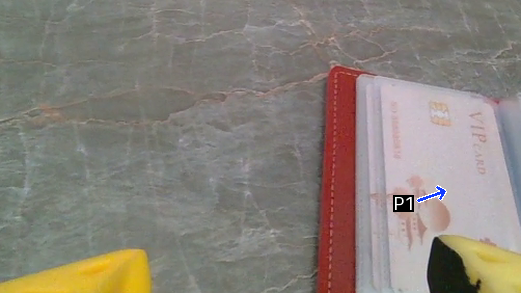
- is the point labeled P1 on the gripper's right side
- Yes.
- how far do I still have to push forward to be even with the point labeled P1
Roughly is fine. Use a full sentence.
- Projected onto the approach axis, the distance from the fingertips to the point labeled P1 comes to 6 cm.
